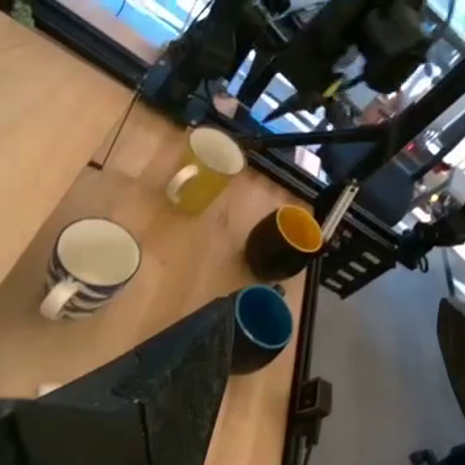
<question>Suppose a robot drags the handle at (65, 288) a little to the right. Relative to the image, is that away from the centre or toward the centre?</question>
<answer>toward the centre</answer>
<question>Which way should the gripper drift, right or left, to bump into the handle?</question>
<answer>left</answer>
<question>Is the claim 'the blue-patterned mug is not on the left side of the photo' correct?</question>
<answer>no</answer>
